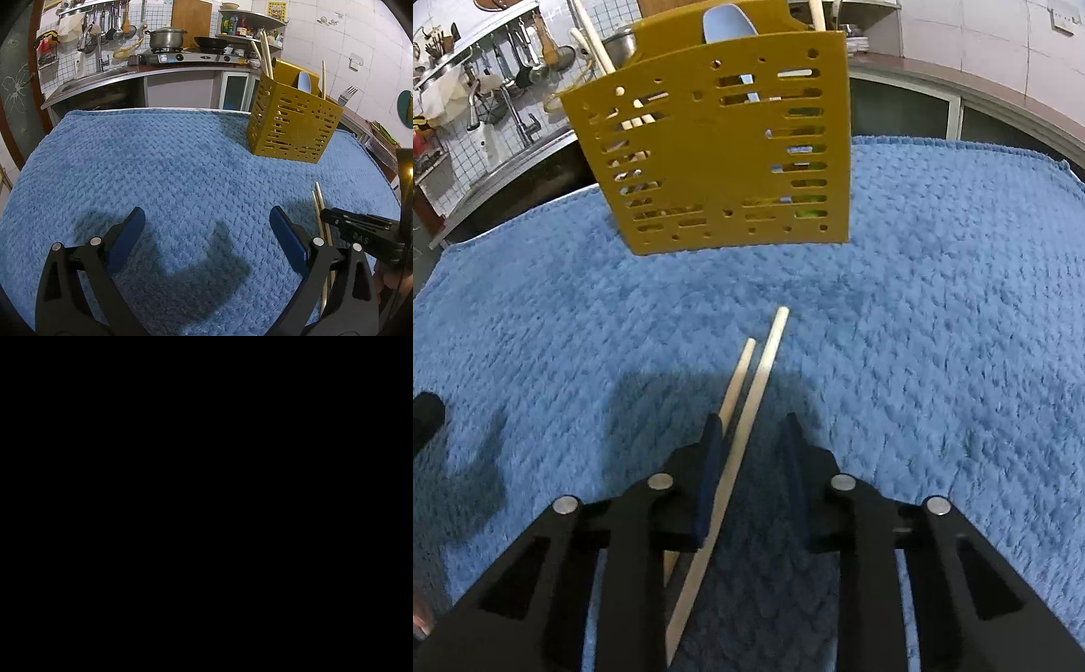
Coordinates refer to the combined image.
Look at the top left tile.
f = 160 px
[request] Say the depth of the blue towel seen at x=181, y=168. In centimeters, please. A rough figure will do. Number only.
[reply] 22
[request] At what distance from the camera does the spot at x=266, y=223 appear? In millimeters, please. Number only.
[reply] 172
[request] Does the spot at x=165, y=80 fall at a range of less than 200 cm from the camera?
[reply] yes
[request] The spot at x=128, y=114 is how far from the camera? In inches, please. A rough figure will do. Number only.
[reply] 13
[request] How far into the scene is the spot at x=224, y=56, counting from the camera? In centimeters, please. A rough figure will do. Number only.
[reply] 104
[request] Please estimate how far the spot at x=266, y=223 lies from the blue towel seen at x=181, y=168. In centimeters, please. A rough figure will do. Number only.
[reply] 14
